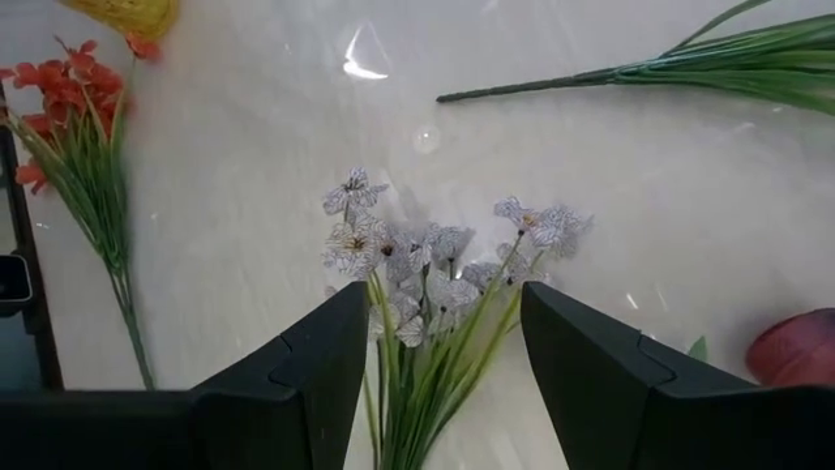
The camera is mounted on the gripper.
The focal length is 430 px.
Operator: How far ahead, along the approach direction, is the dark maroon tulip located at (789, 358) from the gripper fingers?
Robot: Roughly 55 millimetres ahead of the tips.
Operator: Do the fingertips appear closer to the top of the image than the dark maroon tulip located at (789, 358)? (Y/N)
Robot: Y.
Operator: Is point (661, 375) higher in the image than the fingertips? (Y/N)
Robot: N.
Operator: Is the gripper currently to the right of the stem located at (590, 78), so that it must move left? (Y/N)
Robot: N
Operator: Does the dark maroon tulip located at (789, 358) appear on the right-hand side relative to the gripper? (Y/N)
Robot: Y
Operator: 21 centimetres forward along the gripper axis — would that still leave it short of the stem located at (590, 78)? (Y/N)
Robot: N
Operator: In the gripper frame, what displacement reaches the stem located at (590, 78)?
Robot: You'd move 90 millimetres right, 52 millimetres up and 165 millimetres forward.
